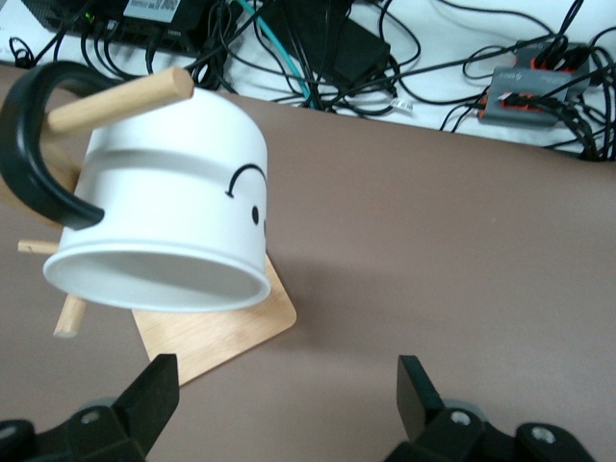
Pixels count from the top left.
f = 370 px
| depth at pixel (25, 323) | 41.9 centimeters |
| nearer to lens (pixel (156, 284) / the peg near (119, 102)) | The peg near (119, 102) |
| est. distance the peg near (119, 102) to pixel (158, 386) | 9.7 centimeters |
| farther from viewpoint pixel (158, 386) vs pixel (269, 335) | Pixel (269, 335) |
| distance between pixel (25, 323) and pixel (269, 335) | 28.0 centimeters |
